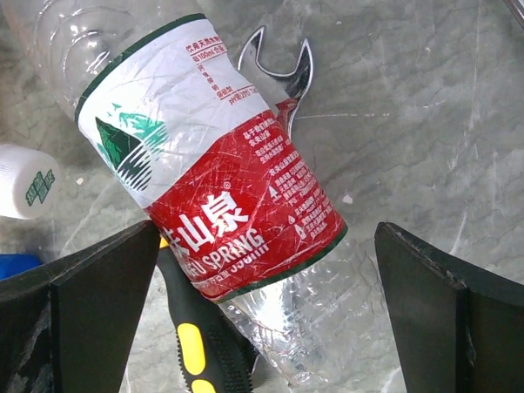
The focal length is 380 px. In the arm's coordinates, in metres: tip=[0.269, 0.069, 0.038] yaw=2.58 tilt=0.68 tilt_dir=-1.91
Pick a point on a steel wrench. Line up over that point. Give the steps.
Steel wrench: pixel (299, 84)
Going straight down, the gripper lands at: (267, 229)
Gap right in the image ≈ 0.008 m
Gap up in the image ≈ 0.056 m
Image right, in the arm's axes = (cos(yaw), sin(yaw)) = (cos(2.58), sin(2.58)) = (-0.846, 0.533)
Image up, in the arm's axes = (-sin(yaw), cos(yaw)) = (-0.533, -0.846)
Move = gap right * image right + gap up * image up = 0.008 * (-0.846, 0.533) + 0.056 * (-0.533, -0.846) = (-0.037, -0.043) m
Target = tip + move = (0.269, 0.069) + (-0.037, -0.043) = (0.232, 0.026) m
Distance to move = sqrt((-0.037)^2 + (-0.043)^2) = 0.057 m
Lined up already (within 0.02 m)? 0.057 >= 0.02, so no
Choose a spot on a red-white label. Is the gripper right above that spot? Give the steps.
Red-white label: pixel (203, 167)
Going straight down, the gripper lands at: (267, 229)
Gap right in the image ≈ -0.010 m
Gap up in the image ≈ 0.031 m
Image right, in the arm's axes = (cos(yaw), sin(yaw)) = (cos(2.58), sin(2.58)) = (-0.846, 0.533)
Image up, in the arm's axes = (-sin(yaw), cos(yaw)) = (-0.533, -0.846)
Move = gap right * image right + gap up * image up = -0.010 * (-0.846, 0.533) + 0.031 * (-0.533, -0.846) = (-0.008, -0.032) m
Target = tip + move = (0.269, 0.069) + (-0.008, -0.032) = (0.261, 0.037) m
Distance to move = sqrt((-0.008)^2 + (-0.032)^2) = 0.033 m
Lined up (within 0.02 m)? 0.033 >= 0.02, so no
